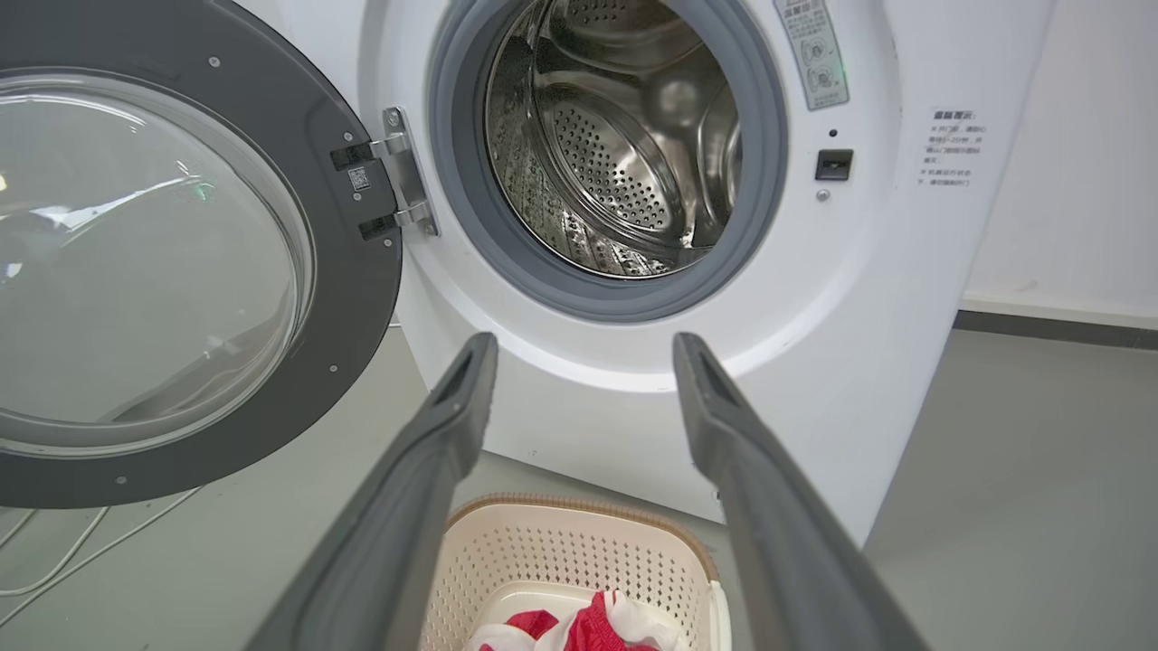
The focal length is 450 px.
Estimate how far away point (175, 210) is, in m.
0.363
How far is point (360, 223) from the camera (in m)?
0.468
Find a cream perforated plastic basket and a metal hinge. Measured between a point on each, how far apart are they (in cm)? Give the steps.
Cream perforated plastic basket: at (579, 552), depth ≈ 53.9 cm
Metal hinge: at (403, 171), depth ≈ 48.6 cm
Gap in the image plane ≈ 48.3 cm
Depth gap = 53.9 - 48.6 = 5.3 cm
Distance = sqrt(gap in the image plane^2 + depth gap^2) = sqrt(48.3^2 + 5.3^2) = 48.6 cm
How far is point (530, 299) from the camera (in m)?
0.534
